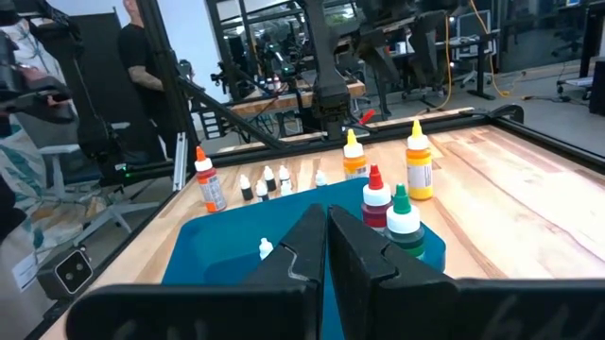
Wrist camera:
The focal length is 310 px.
The depth of the point at 166,272 is 0.3 m.
The direct distance between the point at 131,222 and the point at 573,76 works out to 5.0 m.
As for the point at 131,222 and the point at 573,76, the farther away is the point at 573,76.
Along the camera's viewing axis, the point at 137,243 is 0.5 m out.
